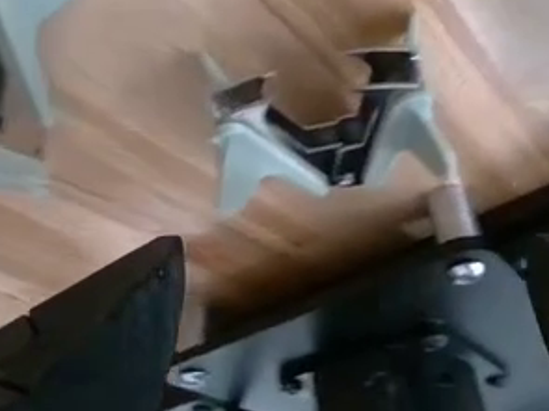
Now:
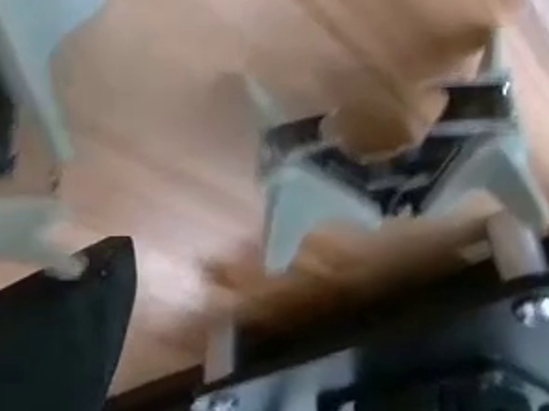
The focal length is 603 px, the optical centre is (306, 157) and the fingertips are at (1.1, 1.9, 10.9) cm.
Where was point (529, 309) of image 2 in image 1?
[460, 270]
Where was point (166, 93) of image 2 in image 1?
[135, 71]
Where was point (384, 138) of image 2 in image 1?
[325, 113]
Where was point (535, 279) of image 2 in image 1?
[465, 242]
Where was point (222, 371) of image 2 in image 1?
[193, 341]
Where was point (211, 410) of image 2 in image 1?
[181, 377]
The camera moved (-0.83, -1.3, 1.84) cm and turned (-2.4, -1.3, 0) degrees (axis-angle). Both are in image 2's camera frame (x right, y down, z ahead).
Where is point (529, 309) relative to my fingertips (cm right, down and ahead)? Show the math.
Match in image 1: (460, 270)
Lens distortion: small
With the camera's turn undone = (460, 270) rotated by (2.4, 1.3, 0) degrees = (474, 245)
Disparity in y = 245 - 309 = -64 px
Pixels from centre = 245 - 157 = 88 px
Depth = (focal length * move down - pixels from centre * move ahead) / disparity = (603 * (-1.3) - 88 * 1.84) / (-64) = (-783.9 - 161.92) / (-64) = -945.82 / (-64) = 14.8 cm
Right of the camera = (x - centre x) * depth / focal length = (529 - 306) * 14.8 / 603 = 5.5 cm
Down from the camera = (y - centre y) * depth / focal length = (309 - 157) * 14.8 / 603 = 3.7 cm
From the fingertips = (right, down, depth) - fingertips = (5.5, 3.7, 14.8) - (1.1, 1.9, 10.9) = (4.4, 1.8, 3.9) cm
Between the fingers? no
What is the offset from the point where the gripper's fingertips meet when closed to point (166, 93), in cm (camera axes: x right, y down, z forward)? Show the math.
Match in image 1: (135, 71)
Lens distortion: small
With the camera's turn undone = (135, 71) rotated by (2.4, 1.3, 0) degrees = (149, 46)
Disparity in y = 46 - 93 = -47 px
Pixels from centre = 46 - 157 = -111 px
Depth = (focal length * move down - pixels from centre * move ahead) / disparity = (603 * (-1.3) - (-111) * 1.84) / (-47) = (-783.9 - (-204.24)) / (-47) = -579.66 / (-47) = 12.3 cm
Right of the camera = (x - centre x) * depth / focal length = (166 - 306) * 12.3 / 603 = -2.9 cm
Down from the camera = (y - centre y) * depth / focal length = (93 - 157) * 12.3 / 603 = -1.3 cm
From the fingertips = (right, down, depth) - fingertips = (-2.9, -1.3, 12.3) - (1.1, 1.9, 10.9) = (-4.0, -3.2, 1.4) cm
Between the fingers? no
